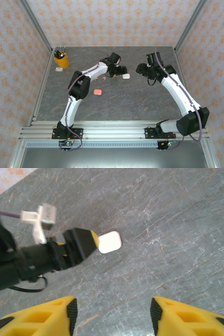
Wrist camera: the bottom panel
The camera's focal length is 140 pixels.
If we only count the gripper's forward direction, how far is the white case near <110, 241> from the fingertips, in centimetres? Just the number.
22.7
How far across, left or right, is the white case near <110, 241> from the jaws, in centimetres? Just the number. Positive means right.
-0.8
